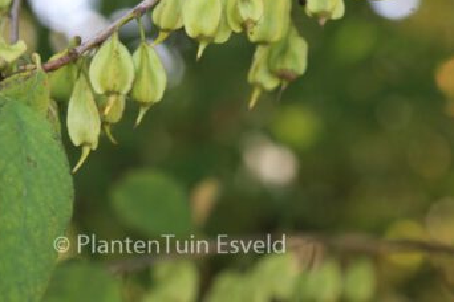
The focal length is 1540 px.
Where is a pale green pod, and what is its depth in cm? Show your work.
Pixel: (82, 119)
Edge pixels: (80, 167), (82, 74)
Apparent size = sqrt((82 - 80)^2 + (167 - 74)^2) = 93 px
Actual size: about 3.4 cm
Depth = focal length * actual size / apparent size = 1540 * 3.4 / 93 = 56.3 cm
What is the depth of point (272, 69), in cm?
62.9
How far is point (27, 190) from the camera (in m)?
0.526
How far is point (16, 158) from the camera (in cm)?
53.0
